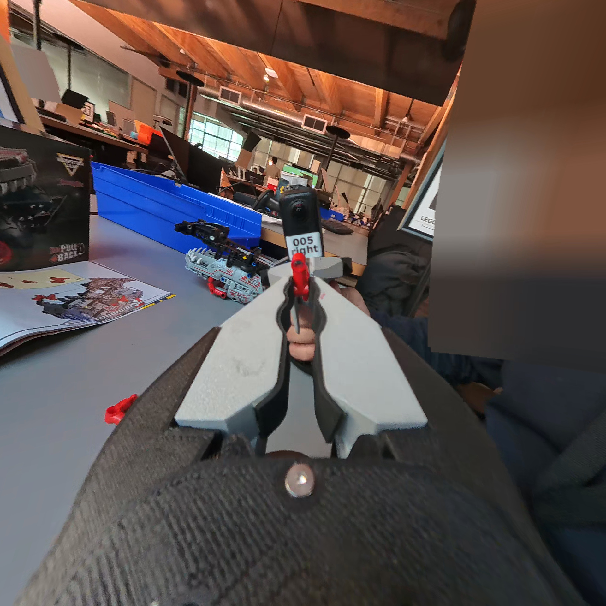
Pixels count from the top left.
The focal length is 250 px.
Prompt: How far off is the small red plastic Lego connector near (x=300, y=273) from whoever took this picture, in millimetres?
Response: 133mm.

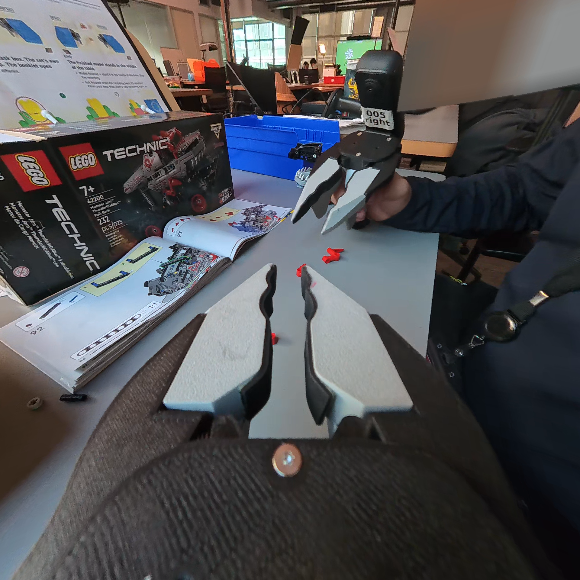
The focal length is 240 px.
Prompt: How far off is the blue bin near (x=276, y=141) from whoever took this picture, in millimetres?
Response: 538mm.

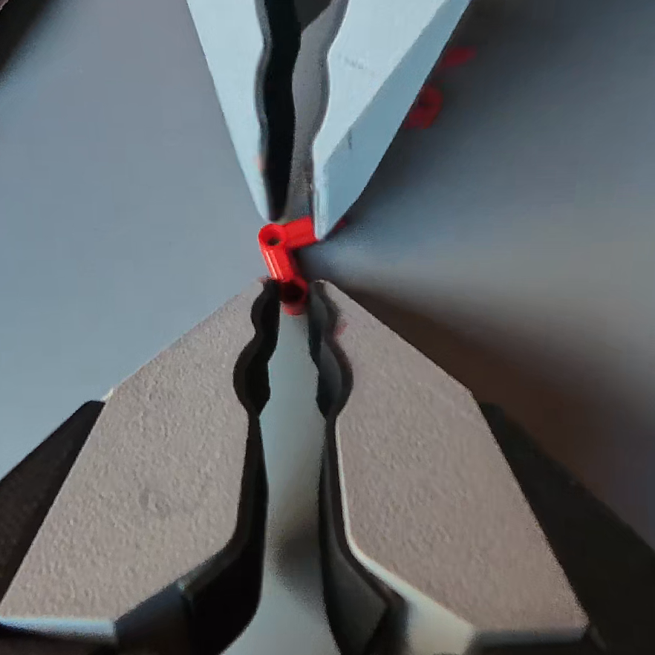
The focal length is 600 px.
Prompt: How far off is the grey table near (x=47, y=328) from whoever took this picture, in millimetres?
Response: 154mm.

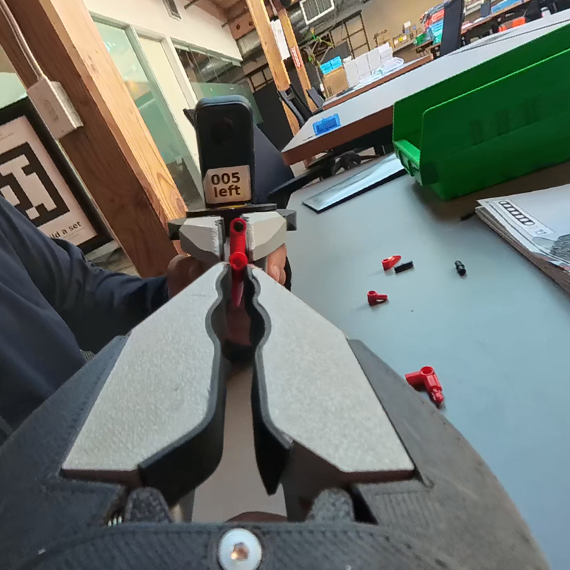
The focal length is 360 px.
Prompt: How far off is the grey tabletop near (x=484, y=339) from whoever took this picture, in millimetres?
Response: 233mm.

